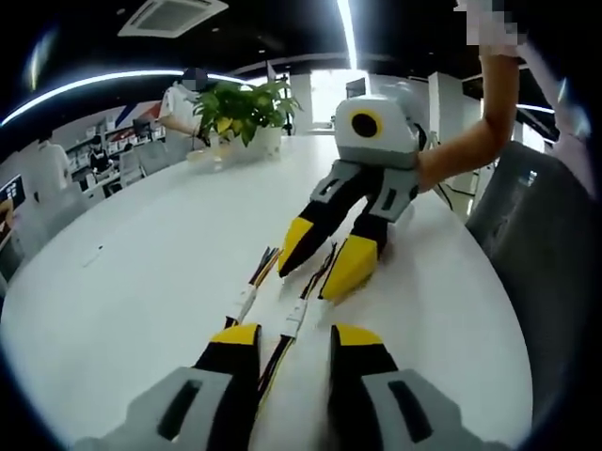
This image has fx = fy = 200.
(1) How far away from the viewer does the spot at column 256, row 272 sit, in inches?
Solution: approx. 6.9 in
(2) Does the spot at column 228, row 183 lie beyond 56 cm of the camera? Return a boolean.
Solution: false
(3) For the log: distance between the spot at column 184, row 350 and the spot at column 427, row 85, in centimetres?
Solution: approx. 603.6 cm
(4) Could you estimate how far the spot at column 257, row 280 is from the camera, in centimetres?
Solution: approx. 16.6 cm
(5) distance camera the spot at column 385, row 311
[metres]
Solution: approx. 0.133 m
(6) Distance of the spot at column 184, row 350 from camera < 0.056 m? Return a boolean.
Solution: false
